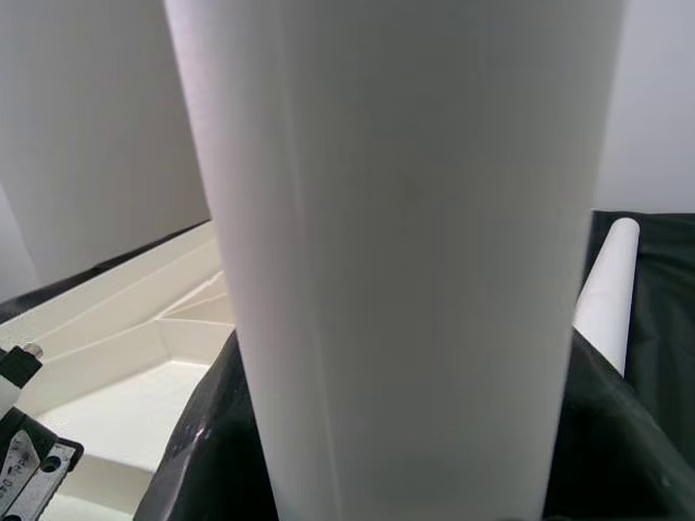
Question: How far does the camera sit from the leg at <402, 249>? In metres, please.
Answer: 0.050m

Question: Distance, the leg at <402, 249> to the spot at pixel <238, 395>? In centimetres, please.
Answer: 3.4cm

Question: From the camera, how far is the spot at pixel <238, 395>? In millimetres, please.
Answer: 64mm

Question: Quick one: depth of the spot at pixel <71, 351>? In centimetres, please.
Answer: 30.4cm

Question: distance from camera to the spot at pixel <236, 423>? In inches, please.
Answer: 2.4in

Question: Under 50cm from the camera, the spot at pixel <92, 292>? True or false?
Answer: True

